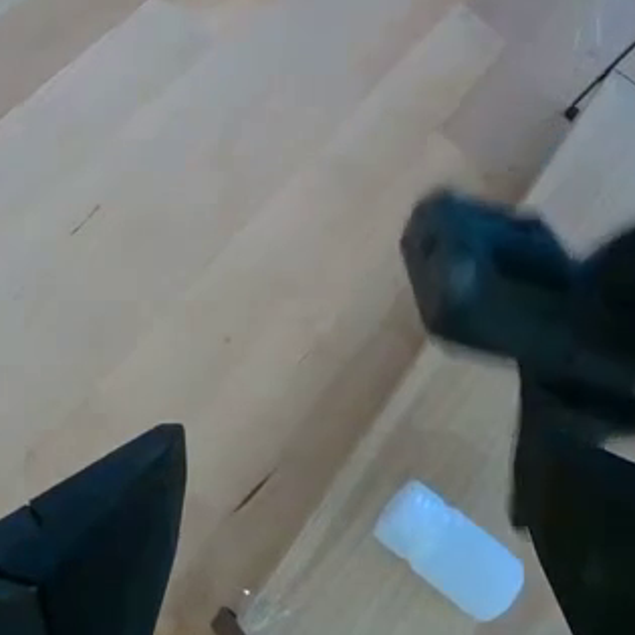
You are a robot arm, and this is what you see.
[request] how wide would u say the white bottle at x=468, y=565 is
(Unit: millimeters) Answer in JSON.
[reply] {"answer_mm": 31}
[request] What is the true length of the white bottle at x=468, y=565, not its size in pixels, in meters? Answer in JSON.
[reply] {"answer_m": 0.066}
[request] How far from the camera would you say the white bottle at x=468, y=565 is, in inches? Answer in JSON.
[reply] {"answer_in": 11.1}
